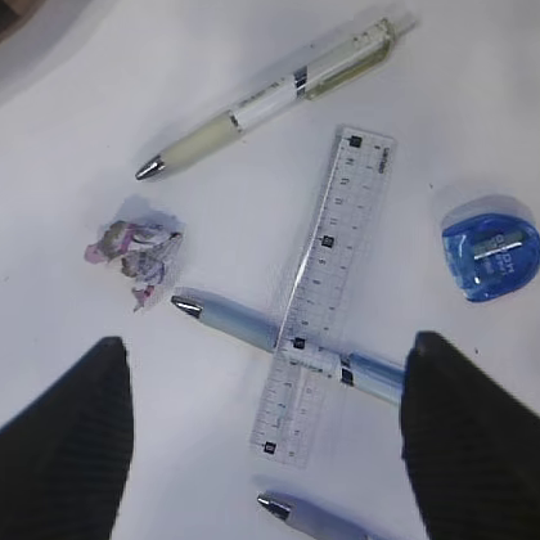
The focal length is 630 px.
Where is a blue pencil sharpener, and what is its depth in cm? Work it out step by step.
Pixel: (491, 251)
Edges: (451, 270), (539, 234)
Span in the image = √((539 − 451)² + (270 − 234)²) = 95 px
True span ≈ 4.2 cm
Depth = focal length × true span / span in the image = 630 × 4.2 / 95 = 27.9 cm
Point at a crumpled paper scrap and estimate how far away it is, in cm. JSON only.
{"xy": [134, 248], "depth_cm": 28.8}
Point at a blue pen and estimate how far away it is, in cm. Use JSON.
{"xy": [229, 316], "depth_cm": 30.2}
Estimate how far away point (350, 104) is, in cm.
30.3
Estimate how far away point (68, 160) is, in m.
0.310
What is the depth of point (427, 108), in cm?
30.1
